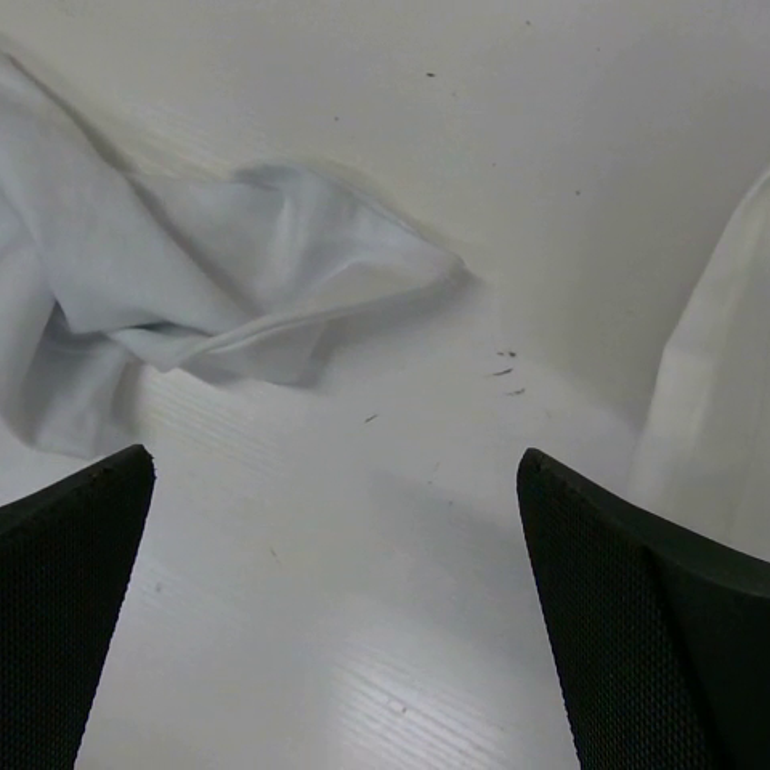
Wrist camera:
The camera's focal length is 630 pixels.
Is the white fabric garment at 92,268 right of the gripper or left of it?
Left

Compute the distance along the gripper's forward axis from the finger tips to the white fabric garment at 92,268. Answer in inches.
About 6.3 inches

